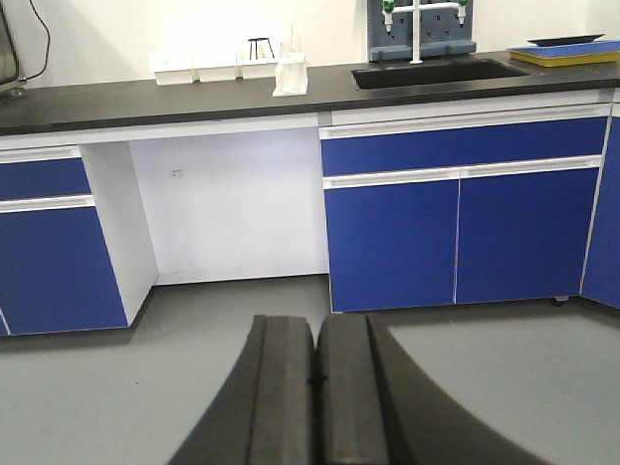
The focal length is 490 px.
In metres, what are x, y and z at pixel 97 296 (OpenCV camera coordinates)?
(-0.670, 0.200, 1.572)

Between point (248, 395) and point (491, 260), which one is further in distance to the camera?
point (491, 260)

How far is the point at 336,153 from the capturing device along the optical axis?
1.37 metres

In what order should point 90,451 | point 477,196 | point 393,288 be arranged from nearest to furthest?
point 90,451 < point 477,196 < point 393,288

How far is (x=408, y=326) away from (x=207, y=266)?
80.2cm

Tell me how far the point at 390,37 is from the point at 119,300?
135.7 cm

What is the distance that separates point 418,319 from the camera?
1.63 metres

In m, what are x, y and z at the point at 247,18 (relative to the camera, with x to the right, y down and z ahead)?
(-0.240, -0.822, 1.880)

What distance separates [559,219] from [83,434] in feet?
4.74

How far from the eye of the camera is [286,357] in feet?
0.32

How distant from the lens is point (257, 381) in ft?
0.29

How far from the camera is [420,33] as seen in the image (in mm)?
1869

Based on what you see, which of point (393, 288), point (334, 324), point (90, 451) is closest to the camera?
point (334, 324)

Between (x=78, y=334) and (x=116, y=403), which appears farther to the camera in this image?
(x=78, y=334)

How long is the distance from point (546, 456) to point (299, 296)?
37.82 inches

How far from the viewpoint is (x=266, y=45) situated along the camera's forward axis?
181.1 centimetres

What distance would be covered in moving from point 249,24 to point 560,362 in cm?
157.2

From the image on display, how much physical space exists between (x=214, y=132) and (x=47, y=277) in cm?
71.7

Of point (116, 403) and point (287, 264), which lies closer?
point (116, 403)

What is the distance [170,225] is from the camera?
72.78 inches

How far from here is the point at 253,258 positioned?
190.6 cm

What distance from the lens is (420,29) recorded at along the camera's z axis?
1864mm

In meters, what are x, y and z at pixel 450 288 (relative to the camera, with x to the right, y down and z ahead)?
(0.437, 0.173, 1.541)
